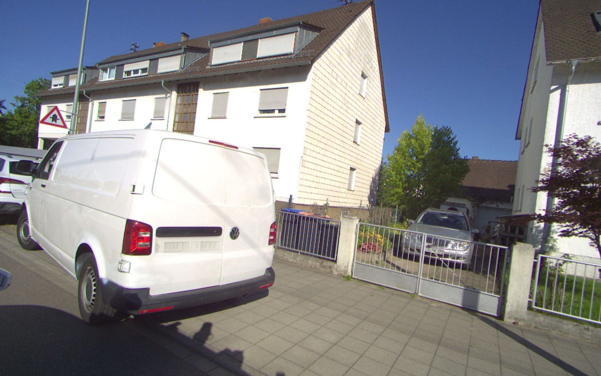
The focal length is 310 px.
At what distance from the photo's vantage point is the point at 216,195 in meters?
3.11

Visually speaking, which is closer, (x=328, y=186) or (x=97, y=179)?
(x=97, y=179)

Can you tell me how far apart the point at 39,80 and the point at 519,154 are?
51572 mm

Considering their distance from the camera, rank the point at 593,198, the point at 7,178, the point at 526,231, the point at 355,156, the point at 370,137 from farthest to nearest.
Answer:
the point at 370,137 > the point at 355,156 > the point at 526,231 > the point at 7,178 > the point at 593,198

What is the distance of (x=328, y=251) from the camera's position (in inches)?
247

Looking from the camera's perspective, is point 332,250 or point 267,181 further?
point 332,250

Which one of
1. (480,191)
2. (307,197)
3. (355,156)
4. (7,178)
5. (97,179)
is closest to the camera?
(97,179)

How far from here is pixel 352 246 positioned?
5884 mm

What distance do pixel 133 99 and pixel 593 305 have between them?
23733mm

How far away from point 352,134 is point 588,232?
13.0 m

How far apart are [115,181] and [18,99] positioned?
48907mm

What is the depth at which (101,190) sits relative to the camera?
3.11 m

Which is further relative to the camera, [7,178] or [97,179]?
[7,178]

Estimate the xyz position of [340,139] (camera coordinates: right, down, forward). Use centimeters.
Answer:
(206, -296, 1658)

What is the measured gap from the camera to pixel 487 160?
24.9m

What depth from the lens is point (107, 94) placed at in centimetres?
2233

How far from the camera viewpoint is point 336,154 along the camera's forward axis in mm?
16354

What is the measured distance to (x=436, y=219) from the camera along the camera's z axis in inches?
404

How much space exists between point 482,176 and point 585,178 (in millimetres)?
19404

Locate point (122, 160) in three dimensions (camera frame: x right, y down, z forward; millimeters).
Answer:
(-1721, -328, 2966)

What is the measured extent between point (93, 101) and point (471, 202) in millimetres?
29267

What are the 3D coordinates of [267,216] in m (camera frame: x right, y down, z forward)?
(-0.41, 0.24, 3.68)

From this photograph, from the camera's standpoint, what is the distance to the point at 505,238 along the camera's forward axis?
35.1 ft
